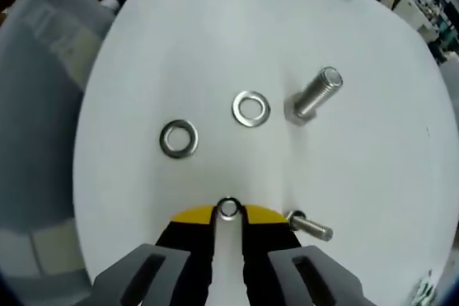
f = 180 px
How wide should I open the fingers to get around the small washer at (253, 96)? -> 3.5 cm wide.
